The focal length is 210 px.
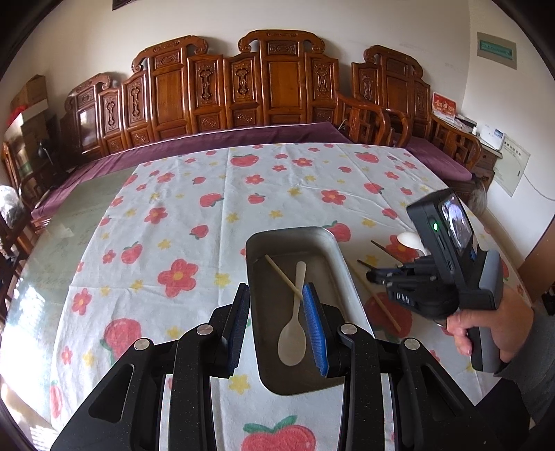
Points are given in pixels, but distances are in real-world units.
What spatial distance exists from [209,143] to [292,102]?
562 mm

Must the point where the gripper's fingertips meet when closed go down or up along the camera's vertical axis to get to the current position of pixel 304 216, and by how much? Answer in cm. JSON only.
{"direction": "up", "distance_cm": 7.1}

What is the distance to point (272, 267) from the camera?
0.300 metres

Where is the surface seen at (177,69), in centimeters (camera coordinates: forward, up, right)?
(88.4, 99.7, -59.6)

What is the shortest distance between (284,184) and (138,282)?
1.188ft

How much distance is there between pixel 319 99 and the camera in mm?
1096

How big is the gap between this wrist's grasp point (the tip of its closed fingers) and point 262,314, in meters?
0.148

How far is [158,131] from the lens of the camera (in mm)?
1076

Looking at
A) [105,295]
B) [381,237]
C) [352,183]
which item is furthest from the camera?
[352,183]

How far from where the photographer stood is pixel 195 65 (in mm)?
892

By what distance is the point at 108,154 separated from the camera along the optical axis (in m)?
1.065

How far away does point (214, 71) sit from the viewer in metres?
0.940

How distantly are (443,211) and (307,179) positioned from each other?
1.245ft

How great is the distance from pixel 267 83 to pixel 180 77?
0.537m

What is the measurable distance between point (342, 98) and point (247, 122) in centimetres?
58.2

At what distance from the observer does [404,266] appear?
9.27 inches

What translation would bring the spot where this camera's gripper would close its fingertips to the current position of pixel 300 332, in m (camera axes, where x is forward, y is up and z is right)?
(0.106, -0.081, 0.028)

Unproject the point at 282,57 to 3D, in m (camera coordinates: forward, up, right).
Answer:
(0.936, 1.055, 0.032)

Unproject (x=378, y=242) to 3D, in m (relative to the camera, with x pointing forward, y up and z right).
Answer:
(0.351, -0.012, 0.181)

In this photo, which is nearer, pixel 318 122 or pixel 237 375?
pixel 237 375

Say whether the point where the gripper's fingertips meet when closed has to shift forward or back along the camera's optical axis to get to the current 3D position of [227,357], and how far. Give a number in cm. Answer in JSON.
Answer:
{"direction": "back", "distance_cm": 6.1}

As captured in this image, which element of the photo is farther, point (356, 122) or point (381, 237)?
point (356, 122)

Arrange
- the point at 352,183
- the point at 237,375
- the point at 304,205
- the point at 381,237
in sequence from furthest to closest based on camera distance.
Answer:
the point at 352,183 > the point at 304,205 > the point at 381,237 > the point at 237,375

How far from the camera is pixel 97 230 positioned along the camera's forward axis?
0.376 m

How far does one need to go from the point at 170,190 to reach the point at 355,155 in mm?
543

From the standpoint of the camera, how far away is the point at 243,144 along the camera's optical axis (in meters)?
0.924
